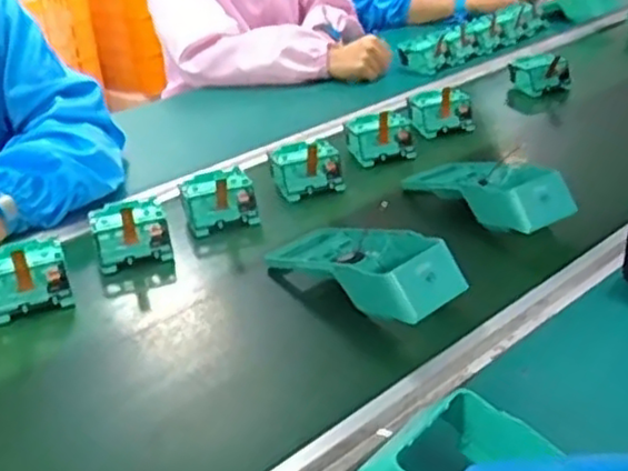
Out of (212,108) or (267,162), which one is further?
(212,108)

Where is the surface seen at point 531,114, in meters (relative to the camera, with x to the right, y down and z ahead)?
(0.311, -0.172, 1.067)

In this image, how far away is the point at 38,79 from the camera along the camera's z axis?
0.923 meters

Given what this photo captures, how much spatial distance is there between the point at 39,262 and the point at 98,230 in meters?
0.069

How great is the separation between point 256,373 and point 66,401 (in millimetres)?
163

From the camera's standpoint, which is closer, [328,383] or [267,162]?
[328,383]

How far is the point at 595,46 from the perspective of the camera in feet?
4.176

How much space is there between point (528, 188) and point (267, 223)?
273 mm

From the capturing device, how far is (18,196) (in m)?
0.804

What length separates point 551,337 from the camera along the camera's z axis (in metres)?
0.590

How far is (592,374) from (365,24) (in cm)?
110.0

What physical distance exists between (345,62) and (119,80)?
140.1cm

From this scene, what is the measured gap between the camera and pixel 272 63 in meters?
1.176

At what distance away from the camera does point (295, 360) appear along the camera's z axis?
63.9cm

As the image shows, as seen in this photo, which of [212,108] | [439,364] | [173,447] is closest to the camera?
[439,364]

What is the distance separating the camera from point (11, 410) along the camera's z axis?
0.616 meters

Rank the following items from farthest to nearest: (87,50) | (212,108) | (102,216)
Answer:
(87,50) → (212,108) → (102,216)

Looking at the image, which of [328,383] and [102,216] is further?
[102,216]

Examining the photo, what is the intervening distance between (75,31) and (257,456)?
1.823 m

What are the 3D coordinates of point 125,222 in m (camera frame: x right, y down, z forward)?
(-0.188, -0.013, 0.736)

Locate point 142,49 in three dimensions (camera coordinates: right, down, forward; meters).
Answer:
(-0.541, -0.588, 2.337)

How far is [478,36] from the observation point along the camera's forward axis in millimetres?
1255

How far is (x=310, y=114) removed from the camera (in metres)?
1.201
